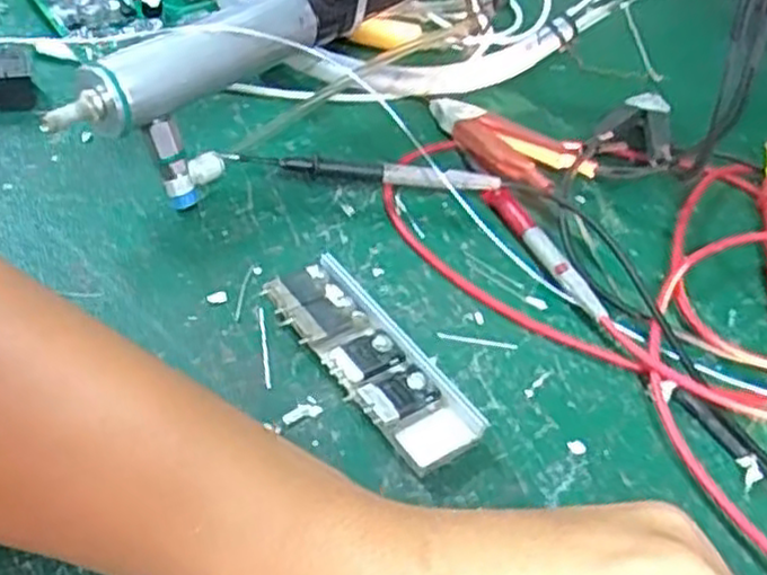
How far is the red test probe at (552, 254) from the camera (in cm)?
36.3
